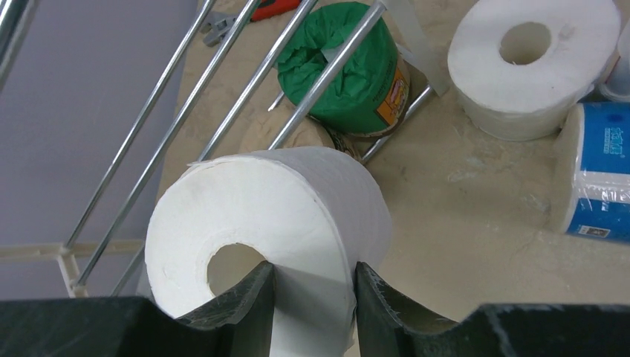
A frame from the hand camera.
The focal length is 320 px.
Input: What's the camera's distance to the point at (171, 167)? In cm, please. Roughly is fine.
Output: roughly 62 cm
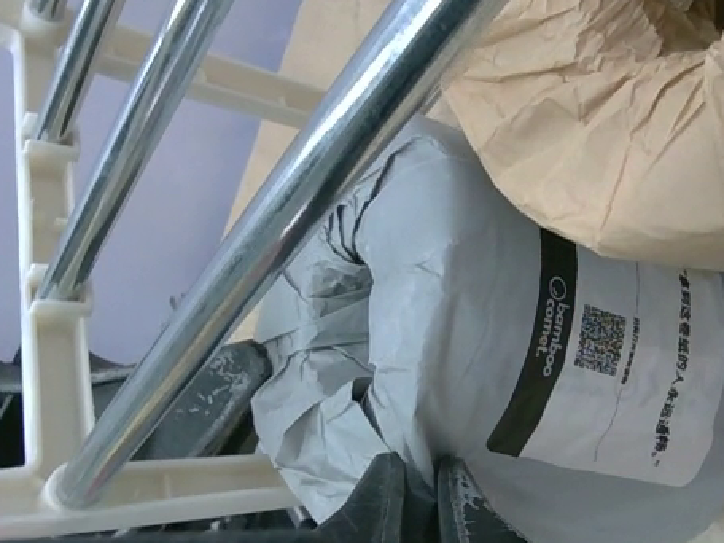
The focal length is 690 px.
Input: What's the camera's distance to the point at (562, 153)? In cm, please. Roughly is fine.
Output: roughly 12 cm
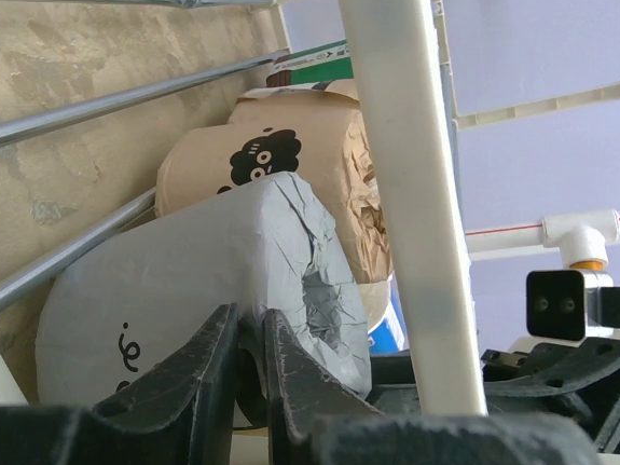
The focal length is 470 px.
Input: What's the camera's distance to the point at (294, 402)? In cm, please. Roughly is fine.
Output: roughly 7 cm
